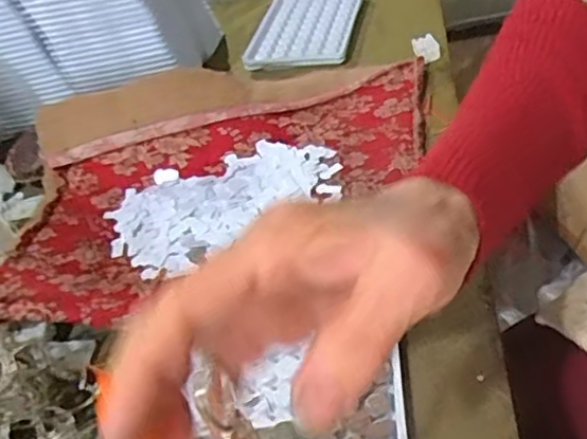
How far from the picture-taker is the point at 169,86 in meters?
0.473

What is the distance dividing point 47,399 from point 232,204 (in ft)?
0.490

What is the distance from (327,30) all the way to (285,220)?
15.57 inches

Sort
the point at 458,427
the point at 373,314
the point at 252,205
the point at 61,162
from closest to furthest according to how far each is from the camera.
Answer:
the point at 373,314, the point at 458,427, the point at 252,205, the point at 61,162

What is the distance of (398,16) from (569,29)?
29.1cm

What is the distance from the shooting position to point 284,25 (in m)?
0.588

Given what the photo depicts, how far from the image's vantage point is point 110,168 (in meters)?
0.467

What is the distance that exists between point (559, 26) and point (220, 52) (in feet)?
1.219

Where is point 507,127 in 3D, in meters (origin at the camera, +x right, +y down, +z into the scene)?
(0.100, -0.043, 0.282)

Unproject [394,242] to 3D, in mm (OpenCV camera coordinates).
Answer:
(33, 7, 200)

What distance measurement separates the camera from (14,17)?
46.8 cm

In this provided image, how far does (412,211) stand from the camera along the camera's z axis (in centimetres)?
21.9

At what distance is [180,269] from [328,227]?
213 mm

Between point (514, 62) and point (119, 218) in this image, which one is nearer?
point (514, 62)

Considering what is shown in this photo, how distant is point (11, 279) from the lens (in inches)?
15.48

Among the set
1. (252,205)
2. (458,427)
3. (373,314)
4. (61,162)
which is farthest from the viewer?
(61,162)

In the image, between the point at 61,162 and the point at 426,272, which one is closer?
the point at 426,272

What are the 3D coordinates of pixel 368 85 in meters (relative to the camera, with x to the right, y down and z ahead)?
(0.060, -0.106, 0.485)

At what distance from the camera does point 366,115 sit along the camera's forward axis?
0.463 m

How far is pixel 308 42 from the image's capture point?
1.822 feet

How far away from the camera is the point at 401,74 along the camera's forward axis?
0.482 meters

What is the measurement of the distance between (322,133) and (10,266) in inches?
8.41
